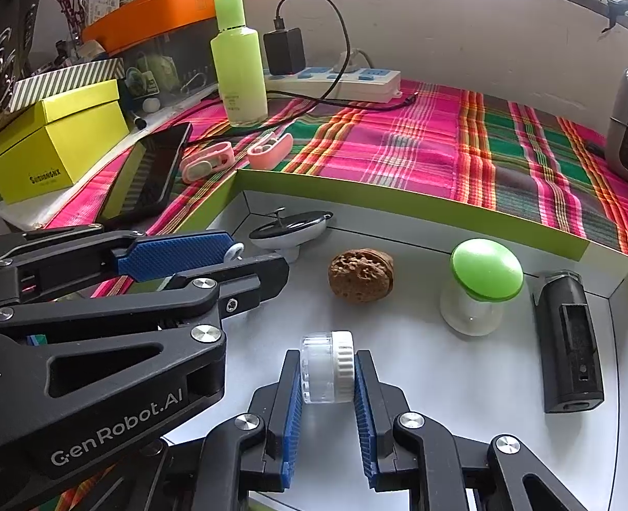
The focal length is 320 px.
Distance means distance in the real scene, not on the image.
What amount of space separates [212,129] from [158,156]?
79mm

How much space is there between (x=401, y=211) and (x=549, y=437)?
129mm

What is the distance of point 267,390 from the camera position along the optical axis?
0.297ft

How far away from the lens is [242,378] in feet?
0.420

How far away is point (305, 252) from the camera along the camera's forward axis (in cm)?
17.3

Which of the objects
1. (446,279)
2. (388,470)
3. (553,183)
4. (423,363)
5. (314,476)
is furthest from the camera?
(553,183)

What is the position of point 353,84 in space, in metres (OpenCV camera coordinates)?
(0.043, -0.199, 0.329)

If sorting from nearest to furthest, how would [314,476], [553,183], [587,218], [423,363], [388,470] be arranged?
1. [388,470]
2. [314,476]
3. [423,363]
4. [587,218]
5. [553,183]

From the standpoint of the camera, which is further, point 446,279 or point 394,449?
point 446,279

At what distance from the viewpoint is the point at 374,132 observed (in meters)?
0.270

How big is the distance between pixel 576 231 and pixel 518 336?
0.374 feet

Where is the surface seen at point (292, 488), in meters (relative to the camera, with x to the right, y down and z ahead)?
(-0.009, 0.085, 0.094)

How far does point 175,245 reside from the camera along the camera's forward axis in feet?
0.418

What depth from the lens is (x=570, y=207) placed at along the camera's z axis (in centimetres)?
17.8

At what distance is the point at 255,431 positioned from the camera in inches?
2.74

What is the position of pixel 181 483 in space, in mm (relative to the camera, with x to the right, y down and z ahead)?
(-33, 54, 57)

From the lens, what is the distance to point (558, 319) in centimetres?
10.5

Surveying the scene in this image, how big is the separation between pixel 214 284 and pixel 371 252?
7.1 cm

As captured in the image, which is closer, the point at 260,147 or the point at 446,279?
the point at 446,279

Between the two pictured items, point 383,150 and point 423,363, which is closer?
point 423,363

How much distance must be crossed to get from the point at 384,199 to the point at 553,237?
0.293 feet

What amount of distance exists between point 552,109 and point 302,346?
545 millimetres

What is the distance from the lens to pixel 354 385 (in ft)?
0.329
